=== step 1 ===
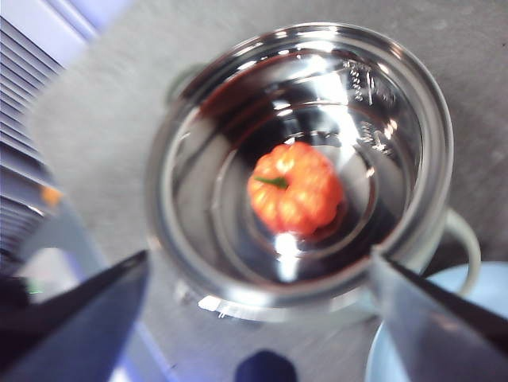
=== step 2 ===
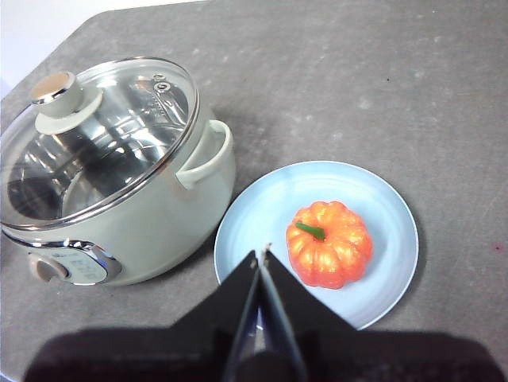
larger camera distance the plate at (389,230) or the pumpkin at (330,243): the plate
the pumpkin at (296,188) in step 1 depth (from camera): 289 millimetres
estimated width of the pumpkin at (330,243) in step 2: 74 millimetres
